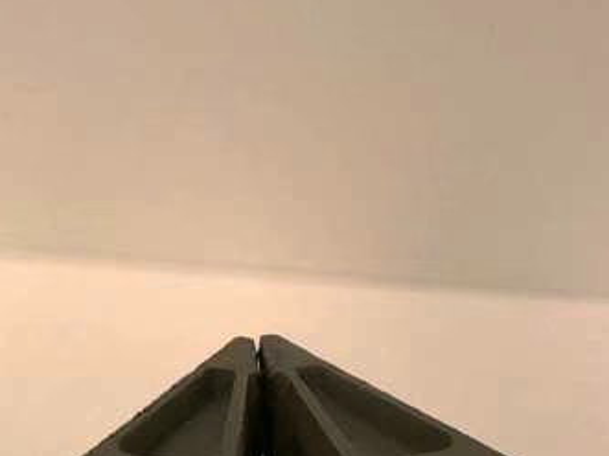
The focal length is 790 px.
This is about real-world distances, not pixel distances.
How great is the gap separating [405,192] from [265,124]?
0.124 m

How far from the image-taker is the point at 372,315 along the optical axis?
2.212ft

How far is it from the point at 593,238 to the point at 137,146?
0.373 m

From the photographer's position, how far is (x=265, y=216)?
675 millimetres

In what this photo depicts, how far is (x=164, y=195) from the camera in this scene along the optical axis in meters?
0.680

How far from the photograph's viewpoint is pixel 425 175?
0.626 m

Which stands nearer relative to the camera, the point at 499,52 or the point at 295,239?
the point at 499,52

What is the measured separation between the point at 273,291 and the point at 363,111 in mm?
192

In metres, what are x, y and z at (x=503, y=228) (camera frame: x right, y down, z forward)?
(0.155, 0.001, 0.645)

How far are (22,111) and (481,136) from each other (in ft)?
1.234

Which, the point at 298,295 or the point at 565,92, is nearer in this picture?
the point at 565,92

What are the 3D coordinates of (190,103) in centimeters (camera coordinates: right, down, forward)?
(-9.2, -9.9, 62.0)

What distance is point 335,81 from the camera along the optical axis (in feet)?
1.934

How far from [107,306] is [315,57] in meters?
0.296

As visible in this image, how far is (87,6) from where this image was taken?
22.93 inches

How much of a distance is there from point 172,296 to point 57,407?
14.9 centimetres

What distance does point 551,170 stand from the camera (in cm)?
60.8

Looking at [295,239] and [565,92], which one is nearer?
[565,92]

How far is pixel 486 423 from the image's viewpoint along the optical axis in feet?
1.891

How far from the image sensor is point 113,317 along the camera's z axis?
68.6 centimetres

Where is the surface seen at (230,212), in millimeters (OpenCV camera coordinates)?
(-66, -14, 680)
